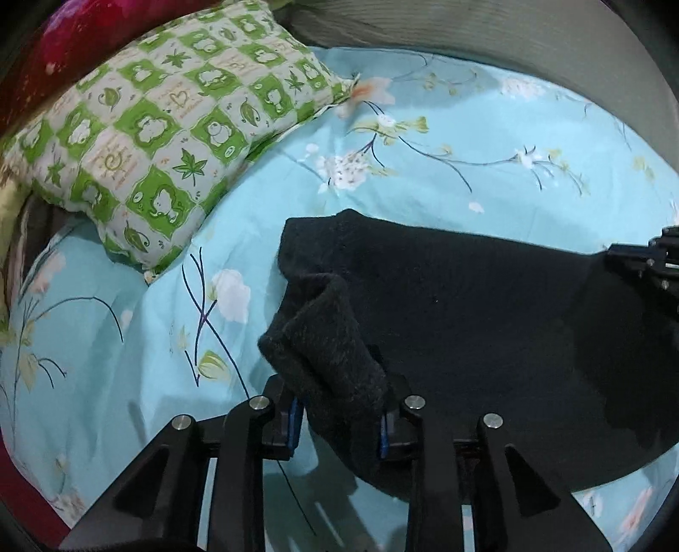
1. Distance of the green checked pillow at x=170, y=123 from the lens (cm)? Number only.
17.2
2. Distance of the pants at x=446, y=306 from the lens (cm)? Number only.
16.5
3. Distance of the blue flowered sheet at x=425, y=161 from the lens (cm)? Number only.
23.3
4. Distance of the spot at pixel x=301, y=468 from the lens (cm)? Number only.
12.2
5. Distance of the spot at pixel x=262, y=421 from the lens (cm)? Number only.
7.1
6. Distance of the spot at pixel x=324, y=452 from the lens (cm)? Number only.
12.6
